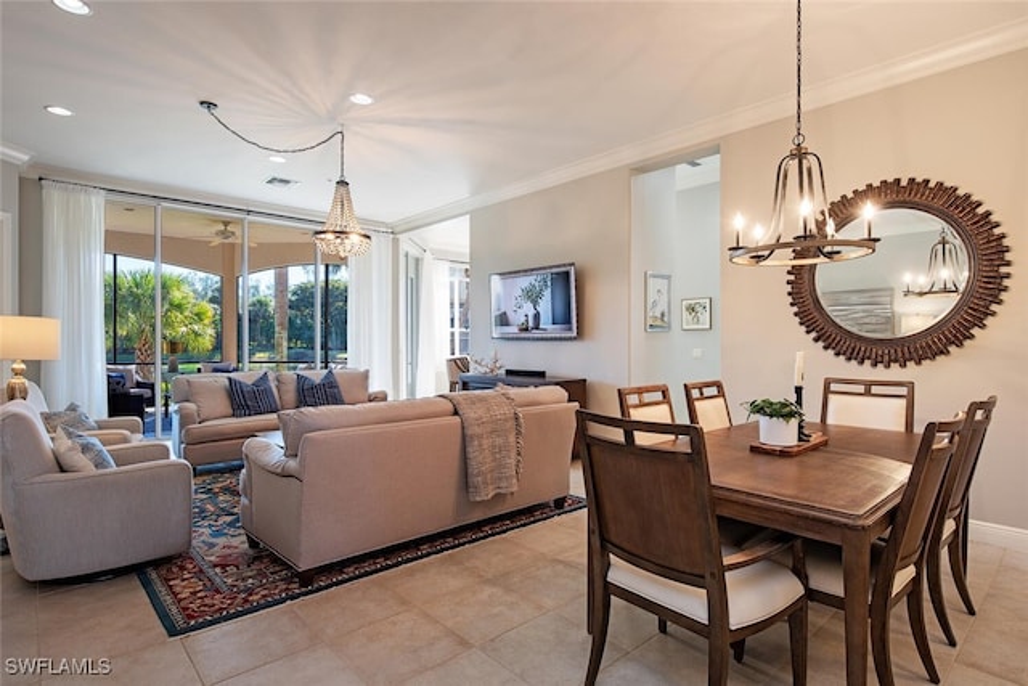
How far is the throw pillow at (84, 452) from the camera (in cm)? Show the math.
Endpoints: (53, 453), (109, 453)
True span ≈ 30.2 cm
Apparent span = 109 - 53 = 56 px
Focal length ≈ 530 px
Depth = focal length · true span / apparent span = 530 · 30.2 / 56 = 285.8 cm
